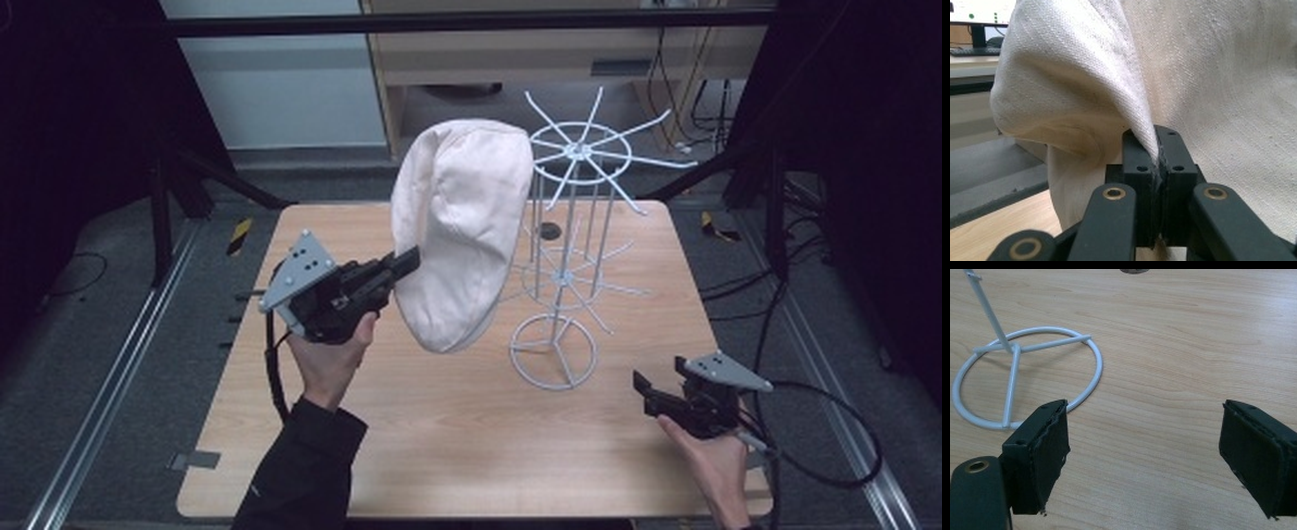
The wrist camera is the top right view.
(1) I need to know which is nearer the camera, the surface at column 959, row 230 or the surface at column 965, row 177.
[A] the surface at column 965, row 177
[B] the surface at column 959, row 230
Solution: B
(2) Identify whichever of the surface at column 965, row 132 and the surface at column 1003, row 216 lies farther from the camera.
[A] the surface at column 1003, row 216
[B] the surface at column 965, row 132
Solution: B
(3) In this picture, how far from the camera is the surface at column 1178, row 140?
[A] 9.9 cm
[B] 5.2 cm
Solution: A
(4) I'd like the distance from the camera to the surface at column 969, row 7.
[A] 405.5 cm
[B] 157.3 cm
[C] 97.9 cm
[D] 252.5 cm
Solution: B
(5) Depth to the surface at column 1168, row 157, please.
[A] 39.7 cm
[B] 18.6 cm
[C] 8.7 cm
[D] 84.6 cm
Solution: C
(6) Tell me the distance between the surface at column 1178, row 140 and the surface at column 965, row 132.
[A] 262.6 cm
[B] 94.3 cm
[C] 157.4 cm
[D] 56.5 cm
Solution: C
